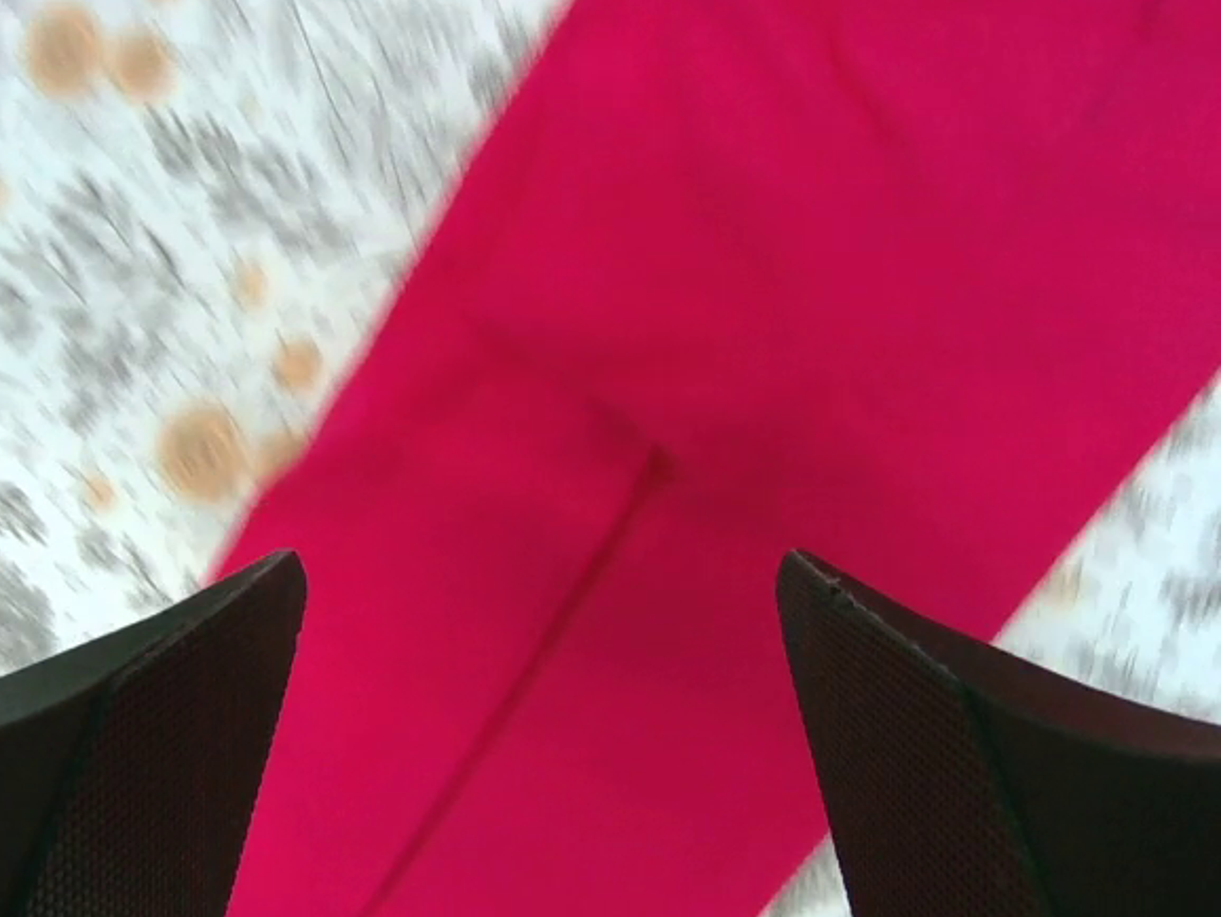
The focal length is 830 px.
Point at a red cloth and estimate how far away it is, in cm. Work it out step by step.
Pixel: (824, 254)
Edge pixels: (307, 454), (1139, 454)
Span in pixels = 1139 - 307 = 832 px
Real span ~ 26.9 cm
Depth = focal length * real span / span in pixels = 830 * 26.9 / 832 = 26.8 cm
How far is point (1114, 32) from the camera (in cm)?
23.6
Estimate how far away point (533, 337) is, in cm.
28.3
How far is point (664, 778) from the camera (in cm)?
27.4
